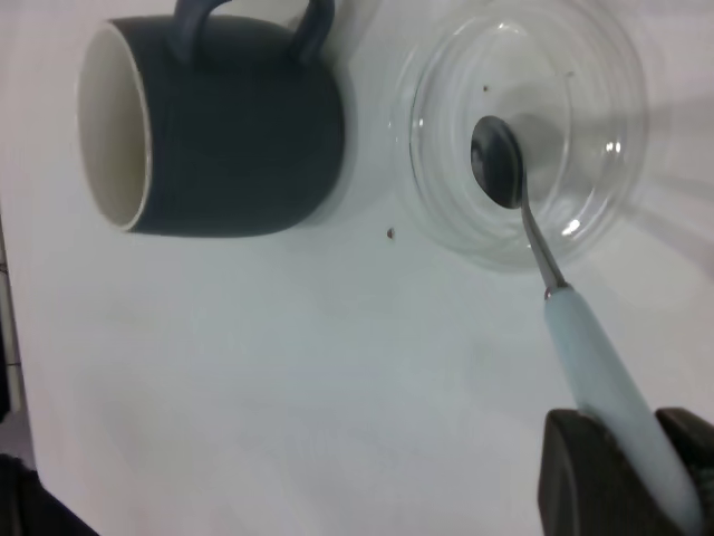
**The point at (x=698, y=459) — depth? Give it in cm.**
10.6

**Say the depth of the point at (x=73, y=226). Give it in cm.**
58.7

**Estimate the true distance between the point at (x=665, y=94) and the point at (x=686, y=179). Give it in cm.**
2.3

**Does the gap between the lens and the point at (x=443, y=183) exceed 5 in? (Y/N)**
Y

